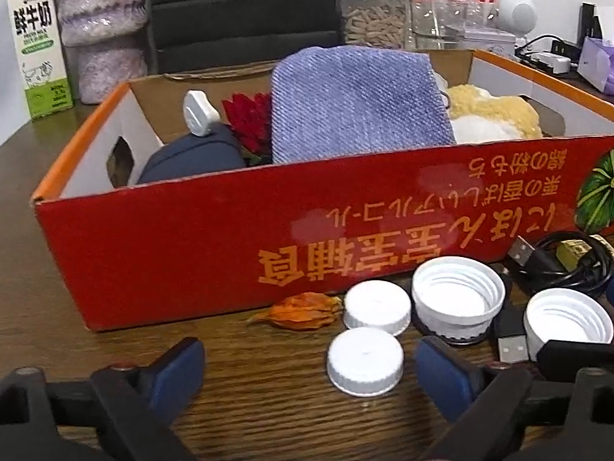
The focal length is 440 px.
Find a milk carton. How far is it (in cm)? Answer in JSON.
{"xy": [41, 48], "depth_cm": 50.8}
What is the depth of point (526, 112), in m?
0.255
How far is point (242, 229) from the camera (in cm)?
16.9
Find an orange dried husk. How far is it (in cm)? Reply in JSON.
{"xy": [300, 311], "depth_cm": 18.3}
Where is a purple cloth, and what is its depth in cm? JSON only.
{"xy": [356, 106], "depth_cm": 22.2}
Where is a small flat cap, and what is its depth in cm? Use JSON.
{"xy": [365, 363], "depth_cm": 15.8}
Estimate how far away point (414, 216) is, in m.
0.184
